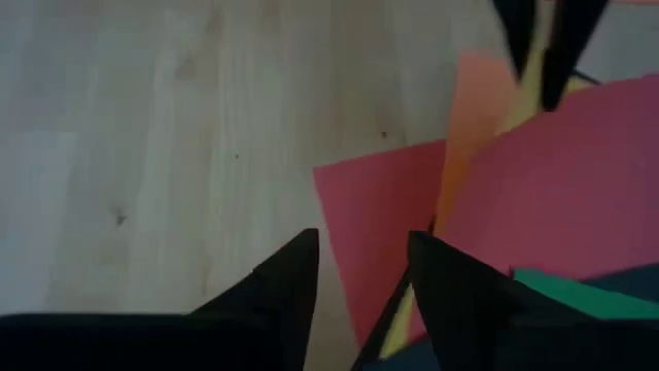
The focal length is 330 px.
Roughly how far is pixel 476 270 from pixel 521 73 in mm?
108

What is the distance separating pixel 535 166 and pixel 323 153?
0.493 feet

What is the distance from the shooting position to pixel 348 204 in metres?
0.216

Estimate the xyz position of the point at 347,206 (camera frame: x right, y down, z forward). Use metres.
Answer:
(0.010, 0.011, 0.216)

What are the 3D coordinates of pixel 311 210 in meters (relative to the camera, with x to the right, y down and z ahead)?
(-0.013, 0.014, 0.213)

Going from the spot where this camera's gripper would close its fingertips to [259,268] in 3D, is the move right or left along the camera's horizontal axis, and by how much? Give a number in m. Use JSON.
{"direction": "left", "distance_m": 0.026}

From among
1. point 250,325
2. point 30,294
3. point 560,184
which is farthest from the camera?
point 560,184

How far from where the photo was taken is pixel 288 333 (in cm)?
6.5

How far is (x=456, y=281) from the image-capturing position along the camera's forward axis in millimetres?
73

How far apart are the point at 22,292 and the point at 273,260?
0.197m

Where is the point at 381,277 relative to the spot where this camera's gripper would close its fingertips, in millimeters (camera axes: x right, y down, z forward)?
(20, 36, 97)

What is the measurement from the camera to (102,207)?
7.97 inches

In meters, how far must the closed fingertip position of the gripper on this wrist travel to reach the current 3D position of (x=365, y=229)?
0.105

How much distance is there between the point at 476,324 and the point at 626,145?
0.268 m

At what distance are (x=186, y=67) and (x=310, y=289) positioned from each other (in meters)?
0.205

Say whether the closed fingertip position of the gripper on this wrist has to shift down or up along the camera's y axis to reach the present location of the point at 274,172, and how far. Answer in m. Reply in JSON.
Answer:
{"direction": "up", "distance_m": 0.030}

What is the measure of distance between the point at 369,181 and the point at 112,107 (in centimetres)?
17.7

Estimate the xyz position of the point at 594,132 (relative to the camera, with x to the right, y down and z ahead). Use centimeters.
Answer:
(19.5, -4.2, 24.5)

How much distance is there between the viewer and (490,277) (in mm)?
72

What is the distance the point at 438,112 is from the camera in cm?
23.8

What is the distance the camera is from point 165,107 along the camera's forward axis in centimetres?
22.2

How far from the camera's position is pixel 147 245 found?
19.9cm

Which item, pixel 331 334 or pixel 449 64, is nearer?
pixel 331 334

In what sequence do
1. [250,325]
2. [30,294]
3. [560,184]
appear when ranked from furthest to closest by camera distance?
[560,184] → [30,294] → [250,325]

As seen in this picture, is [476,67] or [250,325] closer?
[250,325]

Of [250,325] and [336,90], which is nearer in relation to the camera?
[250,325]

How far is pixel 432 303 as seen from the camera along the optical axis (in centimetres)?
8.6
